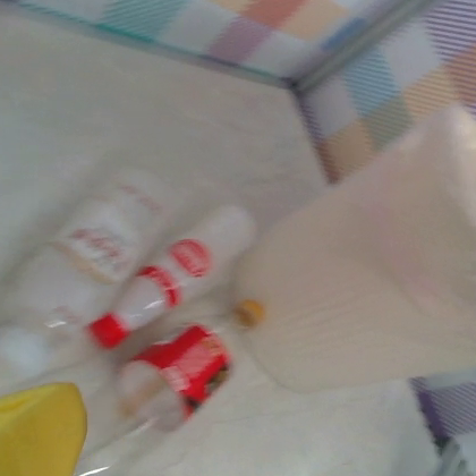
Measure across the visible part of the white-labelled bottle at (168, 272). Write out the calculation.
Actual size ≈ 4.9 cm
Opposite edges: (157, 258), (189, 298)
Size in the image = √((189 - 157)² + (298 - 258)²) = 51 px
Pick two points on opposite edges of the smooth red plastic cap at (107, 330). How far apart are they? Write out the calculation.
Actual size ≈ 2.5 cm
Opposite edges: (96, 340), (119, 322)
Size in the image = √((119 - 96)² + (340 - 322)²) = 29 px
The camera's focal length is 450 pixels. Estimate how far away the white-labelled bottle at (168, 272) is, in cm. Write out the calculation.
Depth = focal length · actual size / size in the image = 450 · 4.9 / 51 = 43.2 cm
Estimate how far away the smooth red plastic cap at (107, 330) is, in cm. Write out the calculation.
Depth = focal length · actual size / size in the image = 450 · 2.5 / 29 = 38.8 cm
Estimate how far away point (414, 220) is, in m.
0.36
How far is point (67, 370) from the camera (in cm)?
35.9
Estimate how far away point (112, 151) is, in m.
0.48
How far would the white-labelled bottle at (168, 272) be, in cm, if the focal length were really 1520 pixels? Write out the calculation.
Depth = focal length · actual size / size in the image = 1520 · 4.9 / 51 = 146.0 cm
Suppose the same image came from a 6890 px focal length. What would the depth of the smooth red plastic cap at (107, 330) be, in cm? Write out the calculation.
Depth = focal length · actual size / size in the image = 6890 · 2.5 / 29 = 594.0 cm
